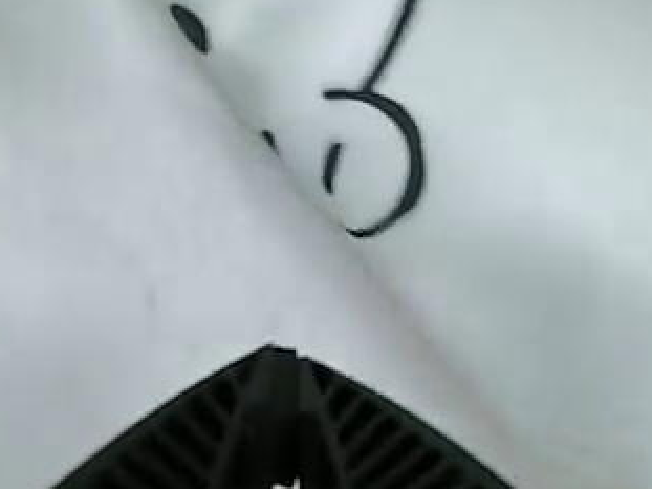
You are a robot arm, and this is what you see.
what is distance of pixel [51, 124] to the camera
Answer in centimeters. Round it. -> About 17 centimetres from the camera.
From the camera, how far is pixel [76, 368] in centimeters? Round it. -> Somewhere near 20 centimetres.
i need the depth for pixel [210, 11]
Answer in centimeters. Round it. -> Roughly 16 centimetres from the viewpoint.
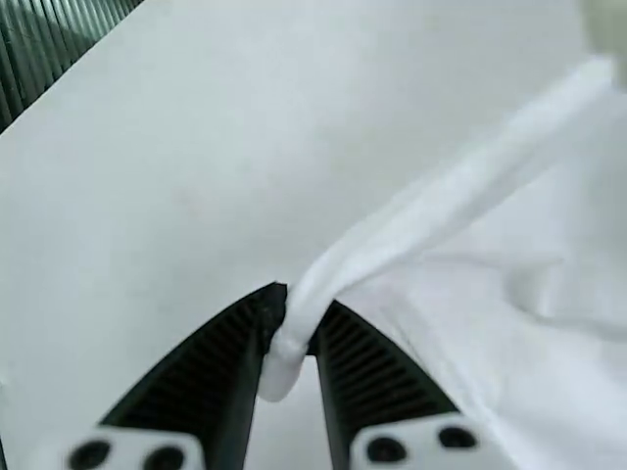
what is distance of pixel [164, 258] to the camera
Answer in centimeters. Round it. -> About 36 centimetres from the camera.
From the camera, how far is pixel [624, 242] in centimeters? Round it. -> Somewhere near 23 centimetres.
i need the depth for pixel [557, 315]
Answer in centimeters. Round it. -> Roughly 24 centimetres from the viewpoint.
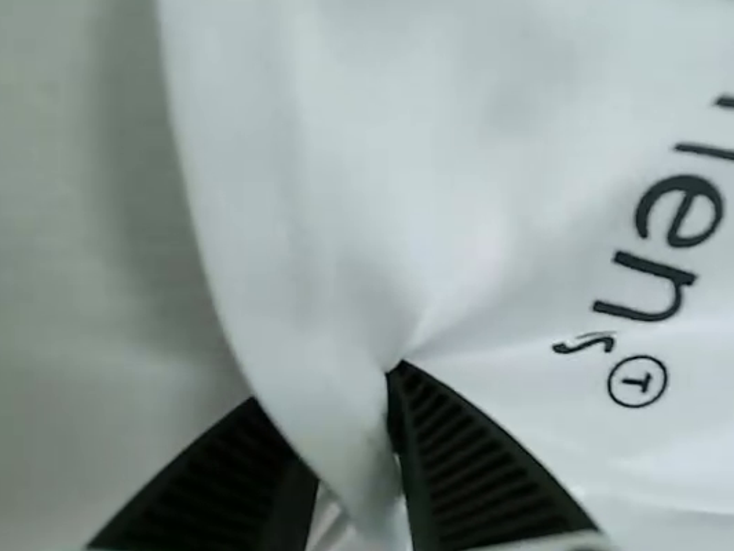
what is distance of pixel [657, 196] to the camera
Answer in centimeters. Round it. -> About 14 centimetres from the camera.
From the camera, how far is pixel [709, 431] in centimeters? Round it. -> Somewhere near 17 centimetres.
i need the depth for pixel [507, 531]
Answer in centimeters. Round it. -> Roughly 9 centimetres from the viewpoint.
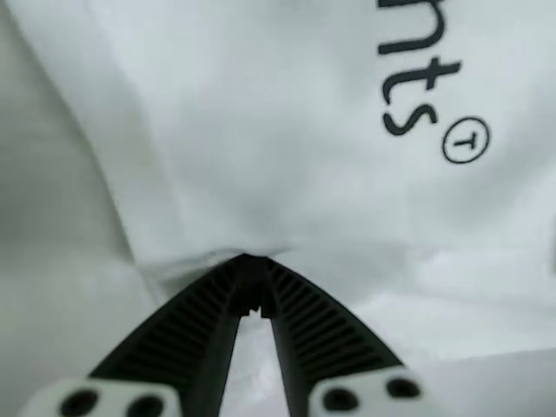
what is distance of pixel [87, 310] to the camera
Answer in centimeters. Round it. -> About 13 centimetres from the camera.
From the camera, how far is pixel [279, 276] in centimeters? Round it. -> Somewhere near 14 centimetres.
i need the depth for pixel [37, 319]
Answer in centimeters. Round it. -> Roughly 13 centimetres from the viewpoint.
